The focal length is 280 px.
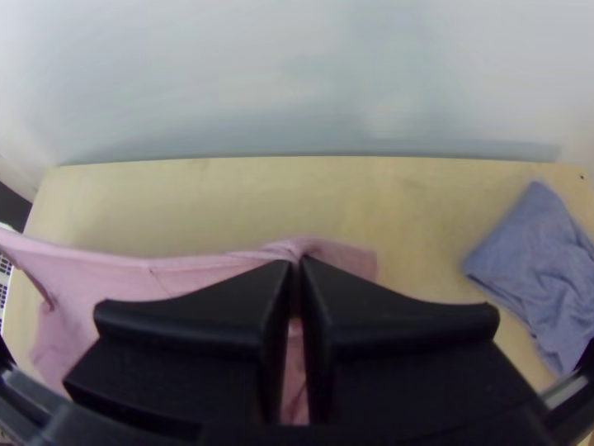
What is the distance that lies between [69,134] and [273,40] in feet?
1.626

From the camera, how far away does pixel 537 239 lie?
0.213 metres

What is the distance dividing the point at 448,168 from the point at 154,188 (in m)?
0.435

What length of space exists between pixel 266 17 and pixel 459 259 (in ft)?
1.084

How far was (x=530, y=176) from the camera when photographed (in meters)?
0.281

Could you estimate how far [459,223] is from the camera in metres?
0.290

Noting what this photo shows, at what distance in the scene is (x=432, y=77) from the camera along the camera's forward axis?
271 millimetres

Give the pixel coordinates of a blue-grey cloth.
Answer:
(553, 280)

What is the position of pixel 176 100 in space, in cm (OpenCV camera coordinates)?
(-17.5, -17.2, 35.3)

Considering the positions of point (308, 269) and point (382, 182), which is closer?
point (308, 269)

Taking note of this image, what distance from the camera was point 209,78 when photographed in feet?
1.032

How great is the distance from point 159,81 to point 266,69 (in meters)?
0.155

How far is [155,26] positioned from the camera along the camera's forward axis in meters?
0.236

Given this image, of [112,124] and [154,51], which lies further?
[112,124]

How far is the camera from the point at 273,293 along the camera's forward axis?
0.211 feet

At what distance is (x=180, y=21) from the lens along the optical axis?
23.3cm

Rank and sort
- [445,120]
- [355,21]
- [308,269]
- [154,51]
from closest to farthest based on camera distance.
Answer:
1. [308,269]
2. [355,21]
3. [154,51]
4. [445,120]

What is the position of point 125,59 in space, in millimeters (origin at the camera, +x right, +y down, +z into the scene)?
(-231, -210, 279)
